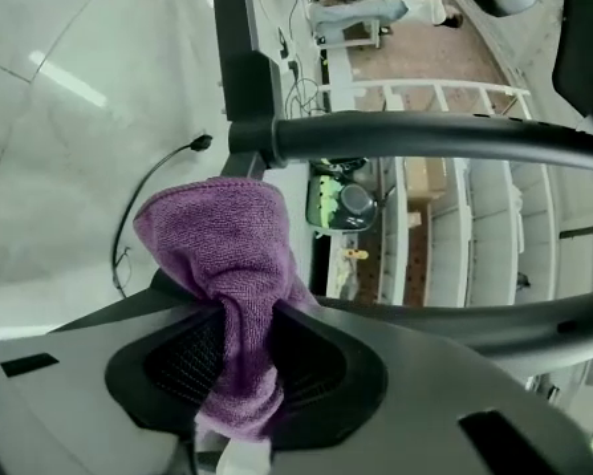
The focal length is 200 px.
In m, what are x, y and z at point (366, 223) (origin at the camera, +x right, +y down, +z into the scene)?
(0.404, -0.072, 1.156)

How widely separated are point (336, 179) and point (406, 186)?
0.530 metres

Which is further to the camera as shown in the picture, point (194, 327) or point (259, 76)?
point (259, 76)

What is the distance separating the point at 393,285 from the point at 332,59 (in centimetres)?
272.5

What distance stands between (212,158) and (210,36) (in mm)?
239

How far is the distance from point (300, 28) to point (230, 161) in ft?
5.051

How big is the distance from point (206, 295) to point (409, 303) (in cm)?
216.6

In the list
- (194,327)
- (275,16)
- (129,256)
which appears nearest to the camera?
(194,327)

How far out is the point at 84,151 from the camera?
0.357 ft

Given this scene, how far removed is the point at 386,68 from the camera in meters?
1.918

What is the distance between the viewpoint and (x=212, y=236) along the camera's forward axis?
0.089 m

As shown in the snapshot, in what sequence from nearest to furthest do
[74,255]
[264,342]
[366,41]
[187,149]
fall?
[264,342], [74,255], [187,149], [366,41]

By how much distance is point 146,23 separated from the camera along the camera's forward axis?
11.4 cm

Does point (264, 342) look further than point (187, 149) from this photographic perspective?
No

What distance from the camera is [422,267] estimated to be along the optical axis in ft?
6.026

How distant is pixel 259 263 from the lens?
0.094 m

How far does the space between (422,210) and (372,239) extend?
56.6cm

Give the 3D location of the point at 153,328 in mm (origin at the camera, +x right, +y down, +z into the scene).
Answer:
(-51, 36, 61)

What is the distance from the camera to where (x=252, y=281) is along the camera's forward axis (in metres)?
0.093

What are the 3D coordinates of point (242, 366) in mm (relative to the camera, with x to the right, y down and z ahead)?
(-24, 65, 91)

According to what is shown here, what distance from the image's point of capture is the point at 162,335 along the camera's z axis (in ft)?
0.193

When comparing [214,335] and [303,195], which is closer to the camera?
[214,335]

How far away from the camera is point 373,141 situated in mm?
189
